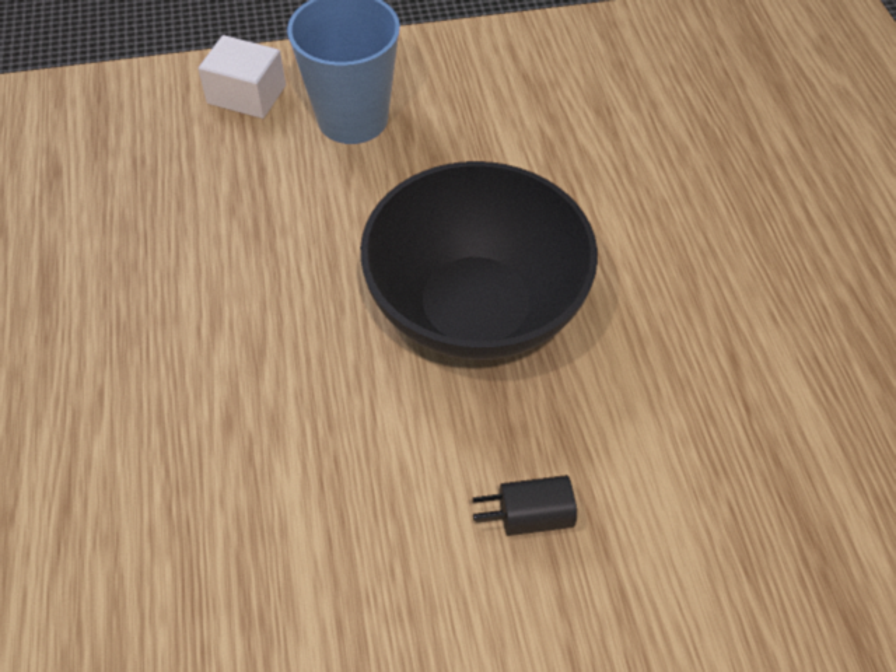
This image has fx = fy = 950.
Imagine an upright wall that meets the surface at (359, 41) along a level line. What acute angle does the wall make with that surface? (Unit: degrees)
8 deg

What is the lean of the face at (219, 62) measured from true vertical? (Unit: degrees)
90 deg

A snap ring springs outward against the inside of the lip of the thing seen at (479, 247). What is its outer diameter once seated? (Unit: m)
0.147 m

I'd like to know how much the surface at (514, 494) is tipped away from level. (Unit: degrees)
2 deg

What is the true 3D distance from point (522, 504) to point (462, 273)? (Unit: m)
0.194 m

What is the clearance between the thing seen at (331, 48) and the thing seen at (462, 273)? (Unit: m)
0.092 m

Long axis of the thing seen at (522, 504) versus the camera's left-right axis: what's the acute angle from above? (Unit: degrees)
8 deg

